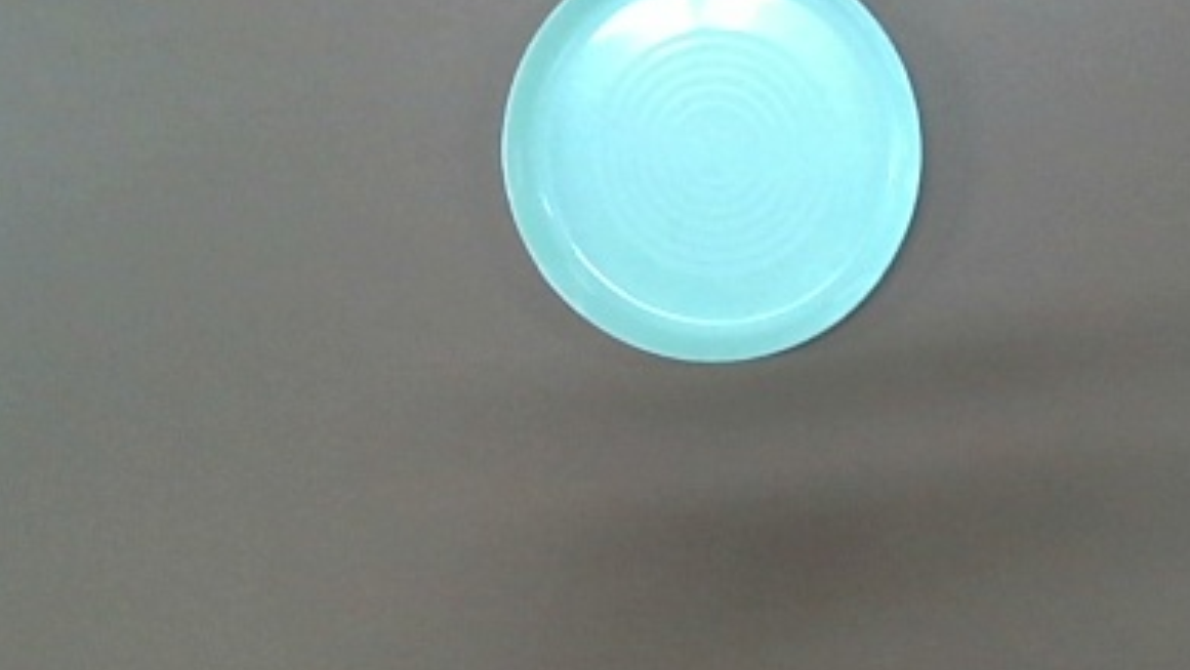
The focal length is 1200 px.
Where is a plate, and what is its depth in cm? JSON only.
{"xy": [714, 136], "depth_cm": 53.2}
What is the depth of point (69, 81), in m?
0.553
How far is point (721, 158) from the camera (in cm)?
53.3
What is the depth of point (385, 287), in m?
0.557
